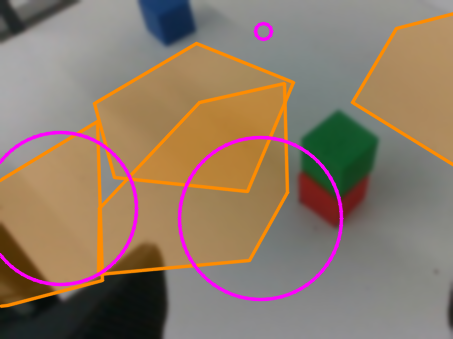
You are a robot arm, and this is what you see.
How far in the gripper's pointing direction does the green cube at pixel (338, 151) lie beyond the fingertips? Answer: Around 28.4 centimetres
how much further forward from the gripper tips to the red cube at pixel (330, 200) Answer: Around 30.6 centimetres
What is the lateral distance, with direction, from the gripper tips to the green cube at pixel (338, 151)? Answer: Right: 4.2 centimetres
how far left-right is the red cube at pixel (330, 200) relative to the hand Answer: Right: 3.9 centimetres
